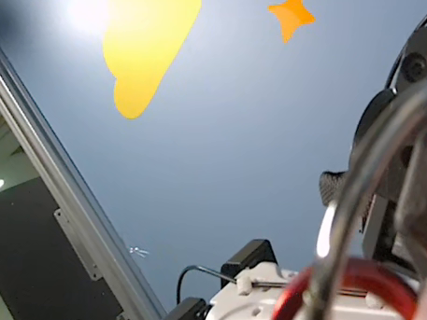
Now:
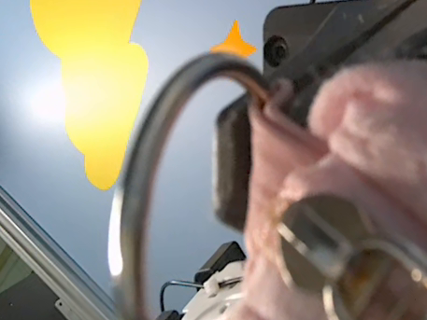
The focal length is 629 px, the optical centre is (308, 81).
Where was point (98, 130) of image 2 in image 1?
[136, 57]
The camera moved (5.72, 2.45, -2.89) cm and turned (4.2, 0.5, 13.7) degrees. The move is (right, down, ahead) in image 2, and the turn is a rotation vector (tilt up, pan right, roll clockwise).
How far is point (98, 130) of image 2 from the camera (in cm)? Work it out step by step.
Same point in image 1: (136, 57)
Lens distortion: small
With the camera's turn undone = (136, 57) rotated by (-4.2, -0.5, -13.7) degrees = (134, 145)
Disparity in x = 134 - 98 = 36 px
Pixels from centre = 134 - 308 = -174 px
Depth = (focal length × move right - pixels from centre × move ahead) / disparity = (629 × 5.72 - (-174) × (-2.89)) / 36 = (3597.88 - 502.86) / 36 = 3095.02 / 36 = 86.0 cm
